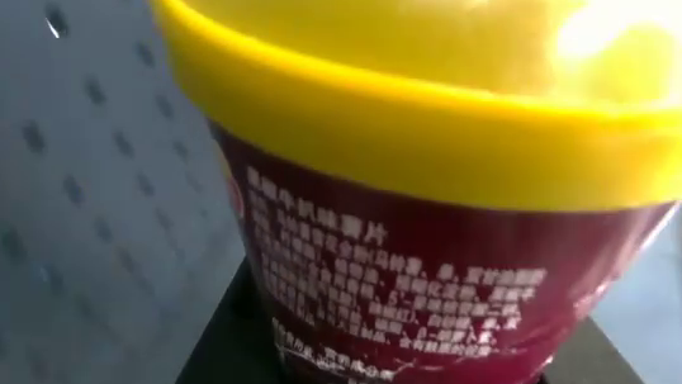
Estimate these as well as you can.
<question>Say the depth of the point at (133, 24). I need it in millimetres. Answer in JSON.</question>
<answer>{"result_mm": 156}</answer>
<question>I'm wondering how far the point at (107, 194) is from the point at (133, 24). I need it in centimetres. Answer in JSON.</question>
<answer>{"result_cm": 6.5}</answer>
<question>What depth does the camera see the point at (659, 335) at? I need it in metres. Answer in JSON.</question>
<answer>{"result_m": 0.216}</answer>
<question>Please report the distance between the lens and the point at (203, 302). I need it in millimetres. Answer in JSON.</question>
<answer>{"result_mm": 230}</answer>
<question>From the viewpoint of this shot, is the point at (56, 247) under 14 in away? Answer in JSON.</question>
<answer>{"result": true}</answer>
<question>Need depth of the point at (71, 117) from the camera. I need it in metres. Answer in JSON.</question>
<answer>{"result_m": 0.143}</answer>
